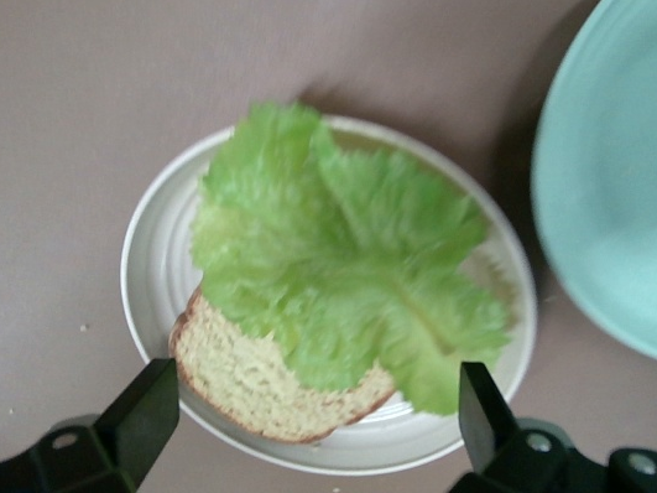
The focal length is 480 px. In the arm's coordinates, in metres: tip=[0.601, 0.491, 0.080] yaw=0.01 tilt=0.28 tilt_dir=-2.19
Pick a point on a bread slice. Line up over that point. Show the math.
Bread slice: at (254, 377)
Where the gripper would land: (343, 313)
Gap right in the picture ≈ -0.051 m
Gap up in the picture ≈ -0.053 m
Picture right, in the arm's axes = (cos(yaw), sin(yaw)) = (cos(0.01), sin(0.01)) = (1.000, 0.010)
Picture up, in the arm's axes = (-sin(yaw), cos(yaw)) = (-0.010, 1.000)
Move = gap right × picture right + gap up × picture up = -0.051 × (1.000, 0.010) + (-0.053) × (-0.010, 1.000) = (-0.050, -0.054) m
New position = tip + move = (0.601, 0.491) + (-0.050, -0.054) = (0.551, 0.437) m
Length of the move = √((-0.050)² + (-0.054)²) = 0.074 m
Lined up before the move (within 0.02 m)? 0.074 ≥ 0.02, so no
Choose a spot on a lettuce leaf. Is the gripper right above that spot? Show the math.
Lettuce leaf: at (342, 258)
Where the gripper would land: (343, 313)
Gap right in the picture ≈ -0.002 m
Gap up in the picture ≈ 0.022 m
Picture right, in the arm's axes = (cos(yaw), sin(yaw)) = (cos(0.01), sin(0.01)) = (1.000, 0.010)
Picture up, in the arm's axes = (-sin(yaw), cos(yaw)) = (-0.010, 1.000)
Move = gap right × picture right + gap up × picture up = -0.002 × (1.000, 0.010) + 0.022 × (-0.010, 1.000) = (-0.002, 0.022) m
New position = tip + move = (0.601, 0.491) + (-0.002, 0.022) = (0.599, 0.513) m
Length of the move = √((-0.002)² + 0.022²) = 0.022 m
Lined up (within 0.02 m)? 0.022 ≥ 0.02, so no
